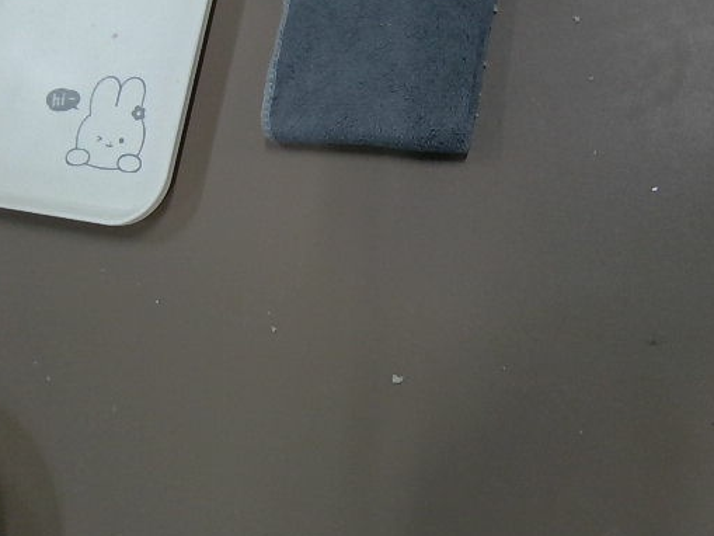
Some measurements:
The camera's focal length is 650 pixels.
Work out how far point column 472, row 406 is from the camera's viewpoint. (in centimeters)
32.7 cm

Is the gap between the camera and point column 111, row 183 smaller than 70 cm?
yes

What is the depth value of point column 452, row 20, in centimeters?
34.8 cm

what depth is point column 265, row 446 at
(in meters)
0.362 m

